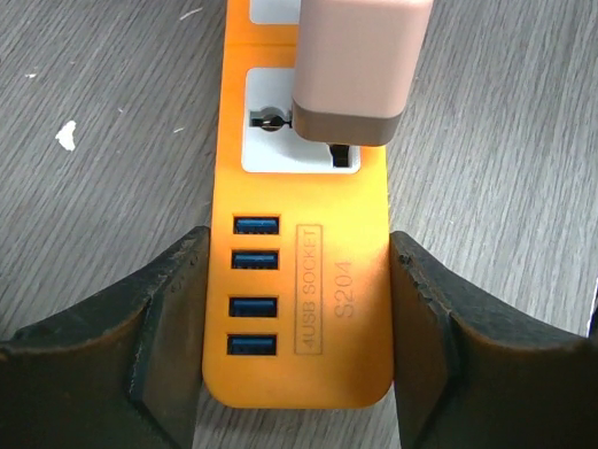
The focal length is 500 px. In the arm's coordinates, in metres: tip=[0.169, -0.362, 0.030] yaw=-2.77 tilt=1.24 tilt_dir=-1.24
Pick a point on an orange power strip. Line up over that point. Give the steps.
Orange power strip: at (300, 323)
Where the gripper would land: (296, 241)
Error right in the picture ~ -0.001 m
Error up in the picture ~ -0.024 m
Picture right, in the arm's axes = (cos(yaw), sin(yaw)) = (cos(-2.77), sin(-2.77)) = (-0.932, -0.363)
Picture up, in the arm's axes = (-sin(yaw), cos(yaw)) = (0.363, -0.932)
Move = error right * picture right + error up * picture up = -0.001 * (-0.932, -0.363) + (-0.024) * (0.363, -0.932) = (-0.008, 0.023) m
Goal = tip + move = (0.169, -0.362) + (-0.008, 0.023) = (0.161, -0.339) m
Distance to move = sqrt((-0.008)**2 + 0.023**2) = 0.024 m
Lined up already (within 0.02 m)? 0.024 >= 0.02, so no
